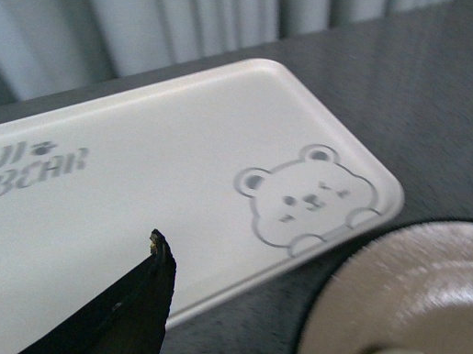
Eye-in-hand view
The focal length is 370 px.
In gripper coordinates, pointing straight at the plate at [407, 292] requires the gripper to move down.
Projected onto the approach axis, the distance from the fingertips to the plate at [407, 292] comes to 88 mm.
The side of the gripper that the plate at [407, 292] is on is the right.
